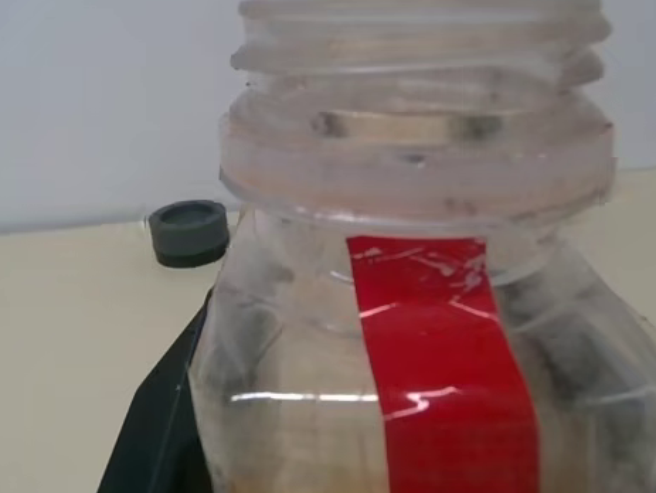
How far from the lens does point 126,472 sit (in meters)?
0.06

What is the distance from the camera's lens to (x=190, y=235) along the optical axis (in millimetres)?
411

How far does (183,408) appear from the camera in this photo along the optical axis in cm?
6.8

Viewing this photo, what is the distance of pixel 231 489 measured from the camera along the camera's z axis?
6.2cm

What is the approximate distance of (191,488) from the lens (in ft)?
0.21

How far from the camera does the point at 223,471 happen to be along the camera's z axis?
0.203 feet
